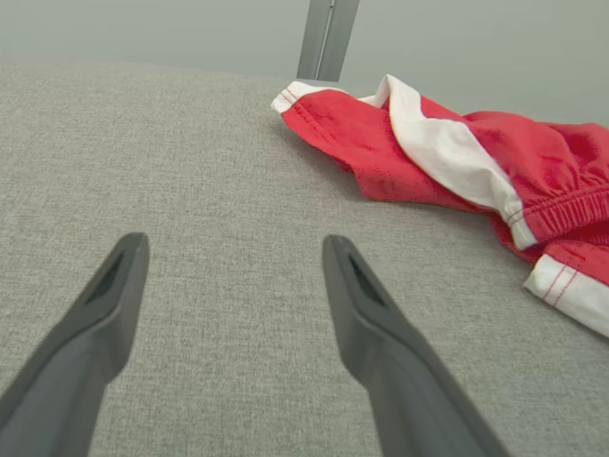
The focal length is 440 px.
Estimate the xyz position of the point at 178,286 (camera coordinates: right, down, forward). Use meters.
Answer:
(-0.057, 0.027, 0.194)

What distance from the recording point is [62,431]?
2.39 inches

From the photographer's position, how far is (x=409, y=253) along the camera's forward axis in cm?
24.3

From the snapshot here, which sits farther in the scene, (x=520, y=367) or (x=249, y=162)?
(x=249, y=162)

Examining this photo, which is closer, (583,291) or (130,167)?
(583,291)

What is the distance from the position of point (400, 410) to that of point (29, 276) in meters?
0.178

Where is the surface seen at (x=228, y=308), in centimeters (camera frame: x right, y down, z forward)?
(-3.3, 3.5, 19.2)

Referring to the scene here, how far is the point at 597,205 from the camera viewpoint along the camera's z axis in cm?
23.3

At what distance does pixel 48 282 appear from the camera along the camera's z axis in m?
0.181

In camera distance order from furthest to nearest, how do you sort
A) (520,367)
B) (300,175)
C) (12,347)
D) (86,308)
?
1. (300,175)
2. (520,367)
3. (12,347)
4. (86,308)

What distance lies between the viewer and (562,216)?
0.229 metres

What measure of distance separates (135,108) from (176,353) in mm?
216

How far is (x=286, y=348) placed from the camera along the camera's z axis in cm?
18.5

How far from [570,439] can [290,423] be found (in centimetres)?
11.0

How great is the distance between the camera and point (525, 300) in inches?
9.19

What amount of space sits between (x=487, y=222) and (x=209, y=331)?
0.178m

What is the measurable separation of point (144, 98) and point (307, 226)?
0.186 m

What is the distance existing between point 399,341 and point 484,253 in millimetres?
192

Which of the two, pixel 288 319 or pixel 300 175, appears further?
pixel 300 175

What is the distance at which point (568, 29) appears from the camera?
74.1 cm

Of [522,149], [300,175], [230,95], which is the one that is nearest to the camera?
[522,149]

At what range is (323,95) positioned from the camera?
0.985 feet

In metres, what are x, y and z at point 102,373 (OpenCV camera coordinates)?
(-0.035, 0.026, 0.073)
